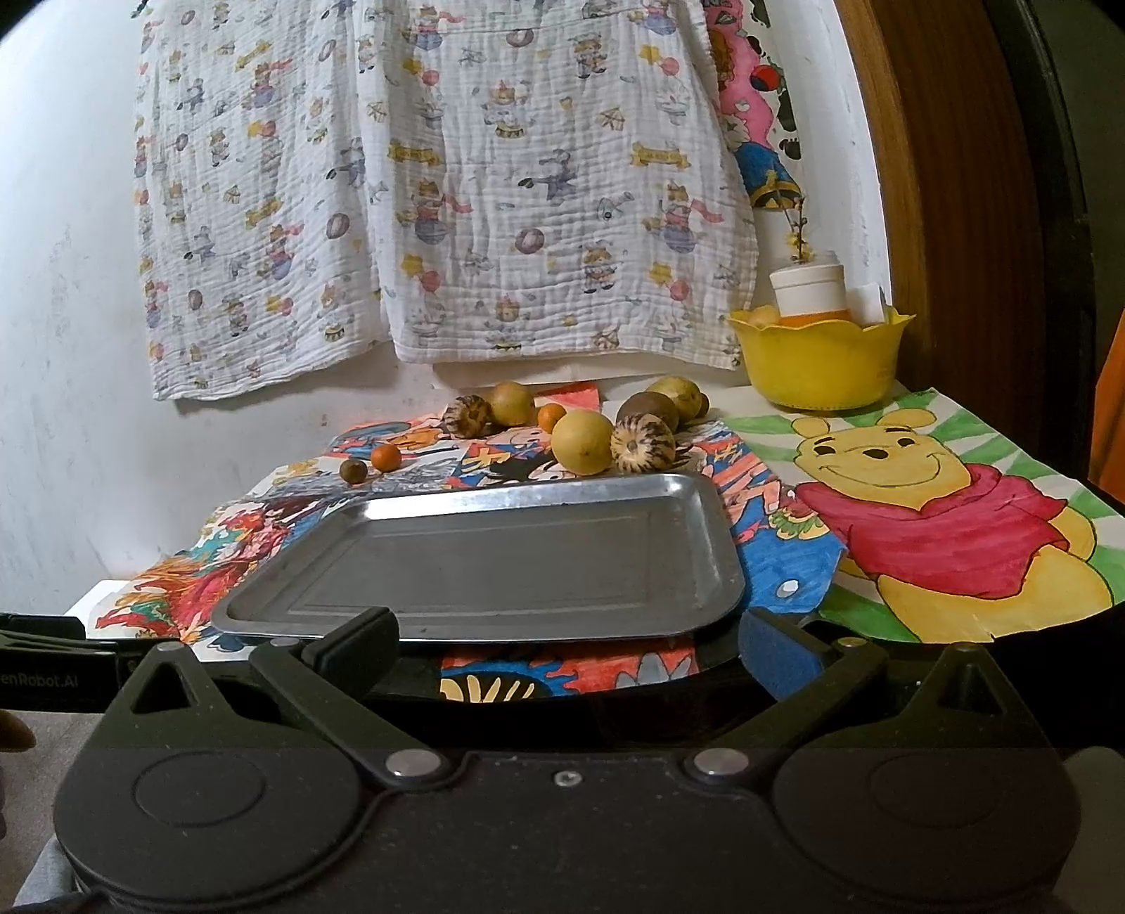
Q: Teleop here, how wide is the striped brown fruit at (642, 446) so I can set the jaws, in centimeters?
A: 5.0
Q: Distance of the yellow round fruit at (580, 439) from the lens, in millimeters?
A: 423
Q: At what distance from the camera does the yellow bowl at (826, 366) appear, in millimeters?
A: 456
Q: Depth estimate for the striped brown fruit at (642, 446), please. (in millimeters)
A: 396
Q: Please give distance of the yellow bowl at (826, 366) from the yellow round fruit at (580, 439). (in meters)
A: 0.254
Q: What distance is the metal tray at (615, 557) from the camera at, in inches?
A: 12.1
